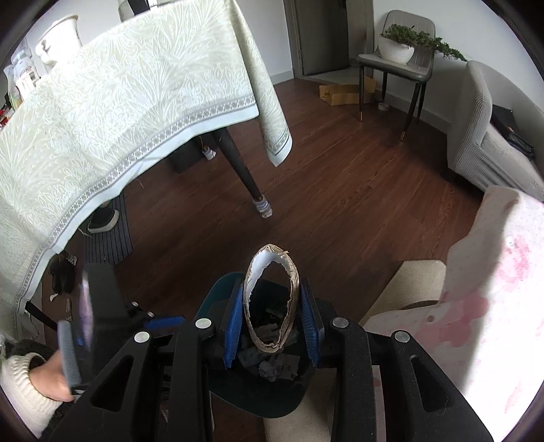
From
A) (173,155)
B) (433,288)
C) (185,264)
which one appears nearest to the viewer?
(433,288)

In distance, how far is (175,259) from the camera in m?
0.75

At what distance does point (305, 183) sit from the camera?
863 millimetres

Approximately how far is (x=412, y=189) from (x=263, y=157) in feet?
2.39

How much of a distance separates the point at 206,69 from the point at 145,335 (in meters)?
0.39

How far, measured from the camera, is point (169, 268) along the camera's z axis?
2.398ft

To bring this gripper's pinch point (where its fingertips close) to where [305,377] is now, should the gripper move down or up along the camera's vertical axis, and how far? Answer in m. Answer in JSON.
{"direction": "down", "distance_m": 0.355}

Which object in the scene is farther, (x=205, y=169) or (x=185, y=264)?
(x=205, y=169)

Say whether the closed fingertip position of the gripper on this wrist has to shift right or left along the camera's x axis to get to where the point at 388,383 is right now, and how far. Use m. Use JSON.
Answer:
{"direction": "right", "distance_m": 0.039}

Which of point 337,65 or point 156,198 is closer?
point 156,198

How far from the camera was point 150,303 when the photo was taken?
2.160 feet

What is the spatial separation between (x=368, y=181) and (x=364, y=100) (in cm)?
88.9

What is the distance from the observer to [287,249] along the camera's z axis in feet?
2.32

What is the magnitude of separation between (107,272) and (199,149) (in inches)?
40.46

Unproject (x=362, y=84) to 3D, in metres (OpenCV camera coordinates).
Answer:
(0.539, -0.860, 0.931)

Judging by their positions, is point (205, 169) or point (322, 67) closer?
point (205, 169)

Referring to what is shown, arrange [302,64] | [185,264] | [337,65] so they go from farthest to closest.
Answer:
1. [337,65]
2. [302,64]
3. [185,264]

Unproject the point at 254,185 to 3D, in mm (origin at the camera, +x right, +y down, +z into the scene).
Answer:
(-57, -143, 674)

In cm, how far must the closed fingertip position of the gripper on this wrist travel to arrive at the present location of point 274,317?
44.7

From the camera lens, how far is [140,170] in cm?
32.5

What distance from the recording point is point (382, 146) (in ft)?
3.11

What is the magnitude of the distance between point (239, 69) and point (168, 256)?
0.71m

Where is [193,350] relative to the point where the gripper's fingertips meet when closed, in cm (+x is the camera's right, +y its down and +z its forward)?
(-2.7, 0.3, -7.2)

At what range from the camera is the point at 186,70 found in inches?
10.30

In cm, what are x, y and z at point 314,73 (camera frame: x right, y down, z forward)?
(46.7, -170.1, 178.6)

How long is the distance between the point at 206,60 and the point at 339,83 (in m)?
1.86

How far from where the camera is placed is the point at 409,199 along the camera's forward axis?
741 mm
